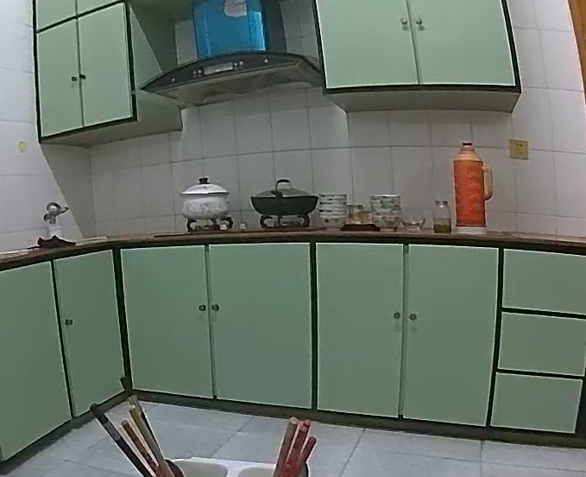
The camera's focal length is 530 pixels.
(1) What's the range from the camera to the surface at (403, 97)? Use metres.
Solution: The depth is 2.2 m.
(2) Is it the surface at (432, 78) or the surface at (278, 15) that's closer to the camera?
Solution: I'd say the surface at (432, 78).
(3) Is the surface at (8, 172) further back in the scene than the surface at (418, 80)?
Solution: Yes
